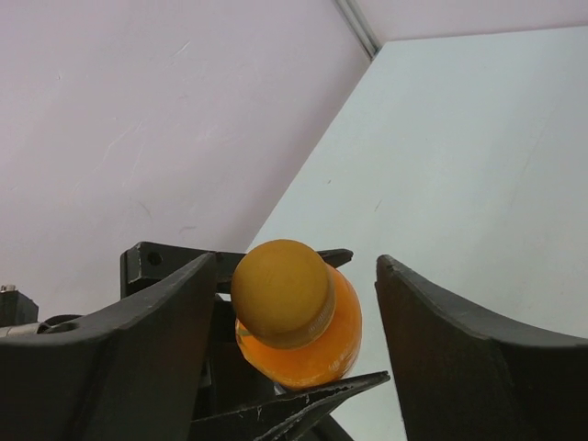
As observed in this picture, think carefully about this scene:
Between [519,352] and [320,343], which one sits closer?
[519,352]

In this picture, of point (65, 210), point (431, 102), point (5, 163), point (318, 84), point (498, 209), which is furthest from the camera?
point (318, 84)

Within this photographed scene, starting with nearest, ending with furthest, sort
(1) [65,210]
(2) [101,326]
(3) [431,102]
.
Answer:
(2) [101,326] < (1) [65,210] < (3) [431,102]

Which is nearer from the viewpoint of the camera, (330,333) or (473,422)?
(473,422)

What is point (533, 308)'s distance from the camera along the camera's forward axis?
0.41 m

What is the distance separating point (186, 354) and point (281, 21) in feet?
2.52

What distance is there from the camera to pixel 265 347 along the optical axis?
0.16 m

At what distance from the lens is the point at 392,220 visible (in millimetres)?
596

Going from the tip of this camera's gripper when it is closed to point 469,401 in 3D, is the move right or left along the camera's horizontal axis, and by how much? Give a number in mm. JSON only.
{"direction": "right", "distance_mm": 35}

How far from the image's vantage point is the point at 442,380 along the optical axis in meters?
0.08

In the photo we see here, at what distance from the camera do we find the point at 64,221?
0.62 m

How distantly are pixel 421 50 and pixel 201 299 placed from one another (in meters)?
0.80

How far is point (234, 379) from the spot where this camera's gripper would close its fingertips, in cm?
9.9

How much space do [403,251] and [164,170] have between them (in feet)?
1.54

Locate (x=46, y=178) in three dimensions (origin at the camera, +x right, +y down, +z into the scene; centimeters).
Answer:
(-41.7, -7.3, 58.8)

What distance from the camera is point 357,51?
0.87 meters

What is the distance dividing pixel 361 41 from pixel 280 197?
420 millimetres

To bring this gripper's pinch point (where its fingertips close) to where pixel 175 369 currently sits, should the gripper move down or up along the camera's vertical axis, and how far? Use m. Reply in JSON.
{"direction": "down", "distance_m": 0.026}

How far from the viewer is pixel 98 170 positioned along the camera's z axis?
630mm

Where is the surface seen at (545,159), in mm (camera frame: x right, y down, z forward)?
(339, -87, 488)

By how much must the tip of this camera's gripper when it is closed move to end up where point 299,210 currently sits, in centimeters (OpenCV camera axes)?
(0.5, -4.2, 60.1)

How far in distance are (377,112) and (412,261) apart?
1.164 ft

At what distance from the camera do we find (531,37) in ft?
1.96

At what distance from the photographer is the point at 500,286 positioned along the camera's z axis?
17.64 inches

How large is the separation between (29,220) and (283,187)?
1.659ft

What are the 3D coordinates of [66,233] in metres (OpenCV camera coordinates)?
(-0.412, 0.020, 0.633)

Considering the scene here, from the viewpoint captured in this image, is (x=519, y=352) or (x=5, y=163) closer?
(x=519, y=352)
